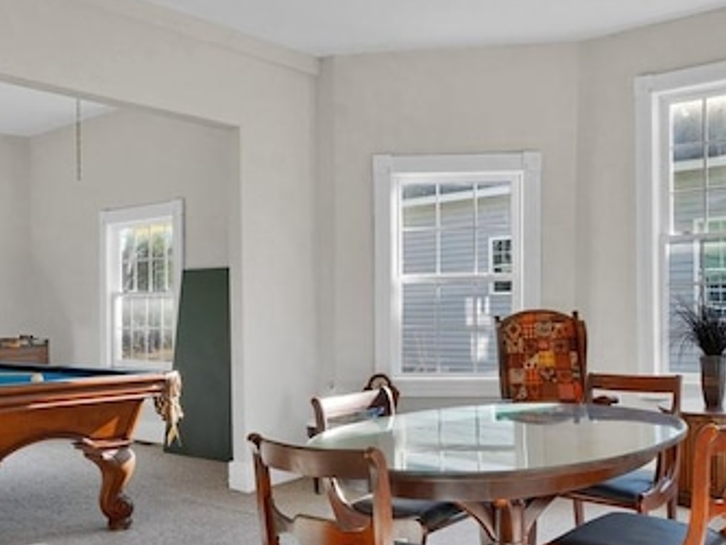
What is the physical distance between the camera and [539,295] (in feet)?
18.1

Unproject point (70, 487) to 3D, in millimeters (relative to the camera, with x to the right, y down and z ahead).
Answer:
(-1990, 1470, 5476)

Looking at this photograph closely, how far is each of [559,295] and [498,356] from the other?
693 mm

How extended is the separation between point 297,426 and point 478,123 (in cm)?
252

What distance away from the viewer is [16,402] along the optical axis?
3.83 m

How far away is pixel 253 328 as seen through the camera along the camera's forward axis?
5.49 metres

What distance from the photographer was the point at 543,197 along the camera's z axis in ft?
18.2

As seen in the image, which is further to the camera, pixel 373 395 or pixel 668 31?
pixel 668 31

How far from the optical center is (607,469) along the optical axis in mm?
2205

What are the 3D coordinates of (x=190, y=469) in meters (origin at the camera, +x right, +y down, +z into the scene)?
(-1.29, 1.48, 5.98)

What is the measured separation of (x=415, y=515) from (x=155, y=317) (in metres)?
5.04

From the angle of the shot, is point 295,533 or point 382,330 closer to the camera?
point 295,533

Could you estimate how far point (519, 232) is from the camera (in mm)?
5617

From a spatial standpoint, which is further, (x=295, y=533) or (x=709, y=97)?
(x=709, y=97)

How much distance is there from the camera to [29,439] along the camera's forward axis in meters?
4.03

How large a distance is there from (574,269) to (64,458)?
426 cm

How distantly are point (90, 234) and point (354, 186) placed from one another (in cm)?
330

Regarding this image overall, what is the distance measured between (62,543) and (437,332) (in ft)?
9.26

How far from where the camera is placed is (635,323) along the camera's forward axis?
5.26 metres

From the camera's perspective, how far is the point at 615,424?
2.90 metres

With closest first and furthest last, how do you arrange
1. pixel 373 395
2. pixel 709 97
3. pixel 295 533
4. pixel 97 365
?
pixel 295 533 → pixel 373 395 → pixel 709 97 → pixel 97 365

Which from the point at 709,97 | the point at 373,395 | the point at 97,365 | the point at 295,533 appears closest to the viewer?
the point at 295,533

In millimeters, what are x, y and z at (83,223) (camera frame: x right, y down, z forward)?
(-2709, -468, 7946)
